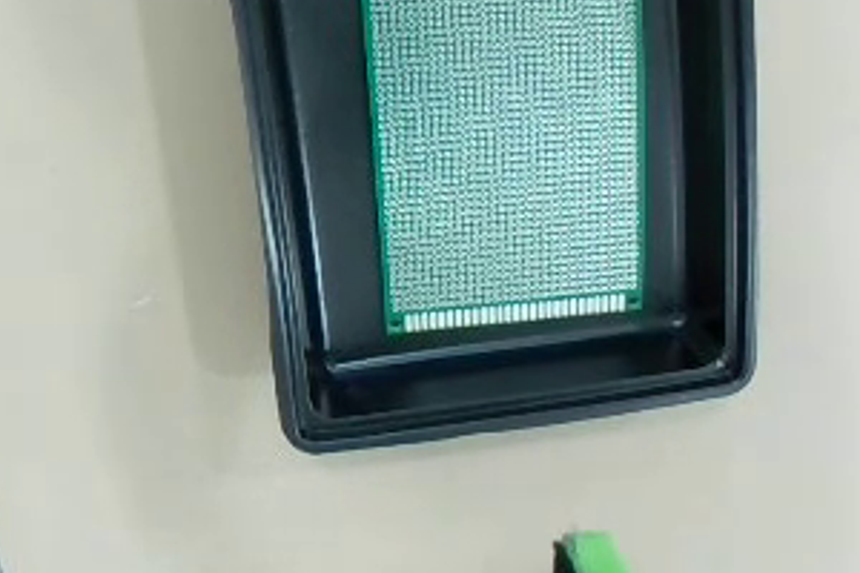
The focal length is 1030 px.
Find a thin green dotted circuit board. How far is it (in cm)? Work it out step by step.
Position in the image: (500, 18)
Edge pixels: (373, 130), (639, 110)
Apparent size = sqrt((639 - 373)^2 + (130 - 110)^2) = 267 px
Physical size: about 7.8 cm
Depth = focal length * physical size / apparent size = 1030 * 7.8 / 267 = 30.1 cm
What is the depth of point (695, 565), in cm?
33.9
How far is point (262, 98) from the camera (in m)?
0.258
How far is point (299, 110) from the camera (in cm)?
28.7
